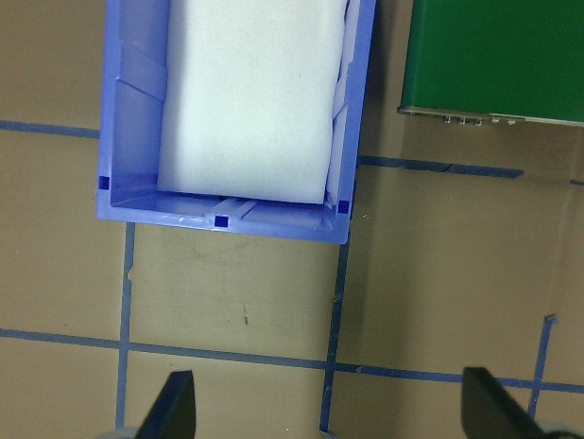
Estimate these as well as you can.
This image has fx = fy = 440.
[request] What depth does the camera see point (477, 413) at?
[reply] 12.8 cm.
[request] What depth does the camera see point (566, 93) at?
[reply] 38.8 cm.
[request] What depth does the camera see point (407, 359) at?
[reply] 49.6 cm.
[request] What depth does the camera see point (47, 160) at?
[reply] 48.1 cm.
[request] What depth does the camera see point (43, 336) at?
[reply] 50.7 cm.
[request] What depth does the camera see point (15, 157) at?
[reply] 48.2 cm.
